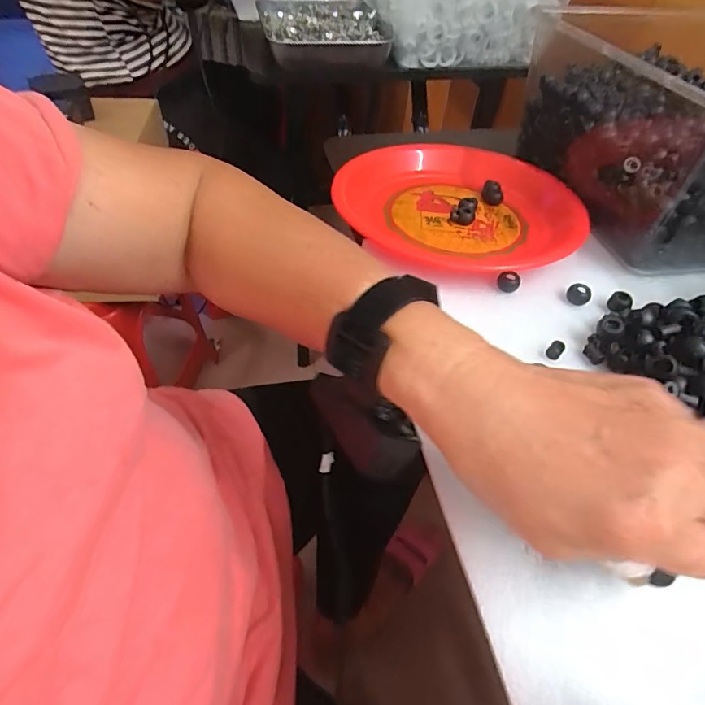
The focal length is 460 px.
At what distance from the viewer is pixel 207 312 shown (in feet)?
4.455

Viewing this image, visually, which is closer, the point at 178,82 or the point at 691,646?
the point at 691,646

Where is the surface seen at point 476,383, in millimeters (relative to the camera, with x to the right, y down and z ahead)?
(53, 13, 201)

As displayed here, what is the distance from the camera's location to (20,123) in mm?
206

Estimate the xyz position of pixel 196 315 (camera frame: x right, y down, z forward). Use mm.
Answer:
(-411, -98, 1211)

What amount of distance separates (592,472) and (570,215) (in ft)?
0.991

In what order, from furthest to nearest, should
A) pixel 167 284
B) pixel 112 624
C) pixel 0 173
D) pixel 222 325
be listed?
pixel 222 325, pixel 167 284, pixel 112 624, pixel 0 173

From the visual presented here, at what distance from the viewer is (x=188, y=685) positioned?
0.248 metres

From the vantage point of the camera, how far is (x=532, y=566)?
244 mm

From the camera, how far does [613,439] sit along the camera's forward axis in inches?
7.10

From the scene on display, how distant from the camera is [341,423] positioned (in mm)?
266

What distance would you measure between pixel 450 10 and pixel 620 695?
0.816 meters

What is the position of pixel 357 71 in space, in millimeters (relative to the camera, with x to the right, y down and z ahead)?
(8, -452, 727)

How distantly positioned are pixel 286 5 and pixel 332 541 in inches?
35.64

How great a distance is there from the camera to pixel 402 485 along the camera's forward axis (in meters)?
0.736

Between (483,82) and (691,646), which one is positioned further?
(483,82)

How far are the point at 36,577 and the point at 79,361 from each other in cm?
10.0

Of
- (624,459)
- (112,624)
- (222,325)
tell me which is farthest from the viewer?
(222,325)

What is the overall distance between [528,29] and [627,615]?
81.4 cm

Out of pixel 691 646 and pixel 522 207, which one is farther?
pixel 522 207

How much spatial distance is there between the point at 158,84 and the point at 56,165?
0.848 m

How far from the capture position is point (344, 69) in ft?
2.320

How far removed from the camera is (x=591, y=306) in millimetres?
370
